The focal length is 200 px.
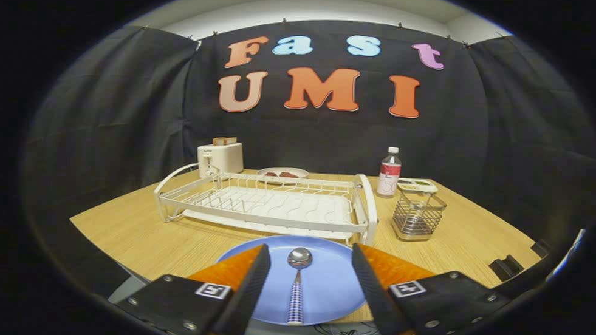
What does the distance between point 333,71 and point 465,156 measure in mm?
831

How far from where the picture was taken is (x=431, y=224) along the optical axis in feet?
1.054

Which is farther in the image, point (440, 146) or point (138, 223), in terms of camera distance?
point (440, 146)

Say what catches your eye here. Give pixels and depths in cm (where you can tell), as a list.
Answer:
- blue plate (330, 292): 20.0 cm
- red label (389, 172): 55.7 cm
- white dish rack (269, 201): 52.7 cm
- wire basket (418, 215)
- white toaster (220, 158): 70.7 cm
- spoon (297, 283)

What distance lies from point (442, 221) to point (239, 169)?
31.74 inches

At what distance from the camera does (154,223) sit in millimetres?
365

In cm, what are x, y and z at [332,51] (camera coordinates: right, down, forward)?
(16.4, -66.1, 81.7)

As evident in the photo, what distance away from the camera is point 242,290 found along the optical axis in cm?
7.7

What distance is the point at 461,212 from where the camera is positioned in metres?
0.445

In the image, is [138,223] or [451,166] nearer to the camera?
[138,223]

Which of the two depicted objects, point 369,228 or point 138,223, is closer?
point 369,228

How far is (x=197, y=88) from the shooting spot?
997mm

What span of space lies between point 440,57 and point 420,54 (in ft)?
0.427

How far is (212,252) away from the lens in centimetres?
29.2

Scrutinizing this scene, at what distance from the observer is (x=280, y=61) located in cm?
87.9

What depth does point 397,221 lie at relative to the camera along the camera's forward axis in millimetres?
369

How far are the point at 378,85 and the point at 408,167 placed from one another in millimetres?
465

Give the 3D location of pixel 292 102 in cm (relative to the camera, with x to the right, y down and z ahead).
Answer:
(-2.7, -35.8, 90.3)
